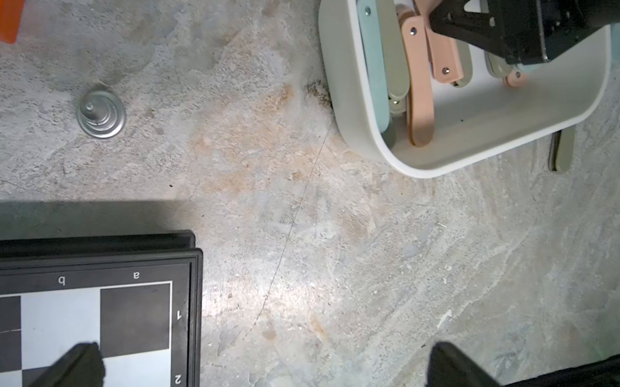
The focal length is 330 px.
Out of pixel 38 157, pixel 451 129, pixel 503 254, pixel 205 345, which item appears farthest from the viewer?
pixel 503 254

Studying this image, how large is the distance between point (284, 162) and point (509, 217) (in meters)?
0.259

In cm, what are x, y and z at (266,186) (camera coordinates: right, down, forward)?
(-3.5, -0.6, 25.9)

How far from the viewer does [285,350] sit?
286 mm

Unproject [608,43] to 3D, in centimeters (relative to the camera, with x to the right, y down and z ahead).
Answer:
(24.4, -11.9, 31.0)

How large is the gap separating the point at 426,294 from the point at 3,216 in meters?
0.348

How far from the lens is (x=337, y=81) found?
244mm

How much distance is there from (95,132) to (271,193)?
5.14 inches

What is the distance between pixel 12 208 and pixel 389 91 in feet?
0.902

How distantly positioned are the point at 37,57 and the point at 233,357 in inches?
9.53

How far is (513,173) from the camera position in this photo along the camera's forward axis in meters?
0.378

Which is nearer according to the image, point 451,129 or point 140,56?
point 140,56

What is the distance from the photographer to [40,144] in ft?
0.612

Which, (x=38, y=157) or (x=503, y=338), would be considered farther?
(x=503, y=338)

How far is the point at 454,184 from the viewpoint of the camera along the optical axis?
345mm

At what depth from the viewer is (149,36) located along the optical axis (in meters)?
0.207

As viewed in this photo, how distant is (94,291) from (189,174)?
9.1 centimetres

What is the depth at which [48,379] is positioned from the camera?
74mm

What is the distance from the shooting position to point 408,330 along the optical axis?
1.121 feet

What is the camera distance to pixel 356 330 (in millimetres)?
315

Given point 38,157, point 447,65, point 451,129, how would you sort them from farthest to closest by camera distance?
point 451,129, point 447,65, point 38,157

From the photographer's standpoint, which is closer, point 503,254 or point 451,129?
point 451,129

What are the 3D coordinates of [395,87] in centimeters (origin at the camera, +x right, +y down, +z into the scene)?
(6.6, -7.9, 27.3)
